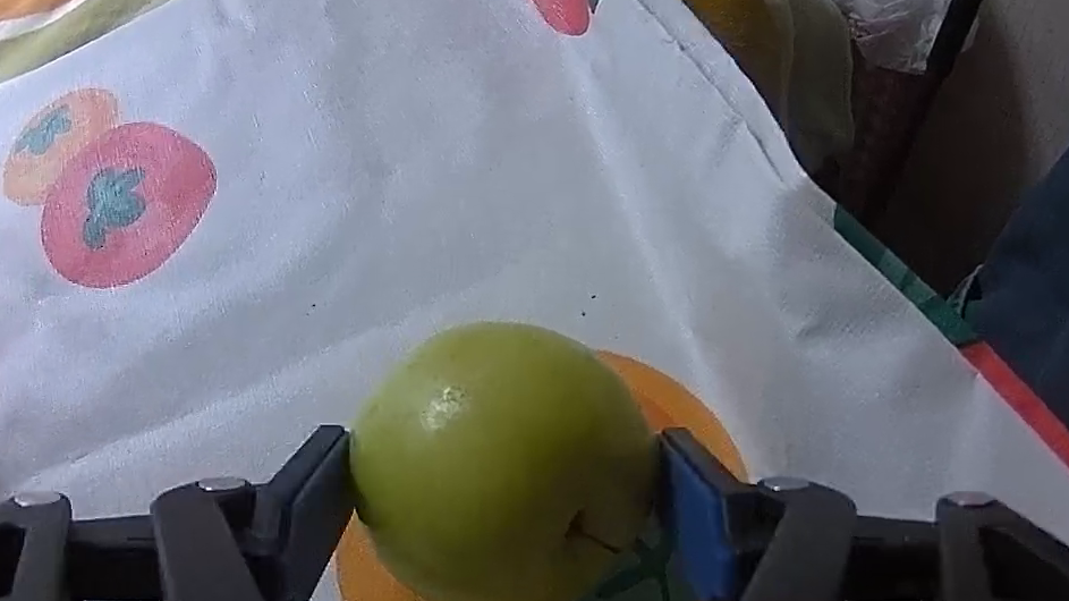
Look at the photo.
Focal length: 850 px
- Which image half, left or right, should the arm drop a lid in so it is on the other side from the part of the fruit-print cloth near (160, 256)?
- right
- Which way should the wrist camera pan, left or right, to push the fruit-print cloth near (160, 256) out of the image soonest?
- right
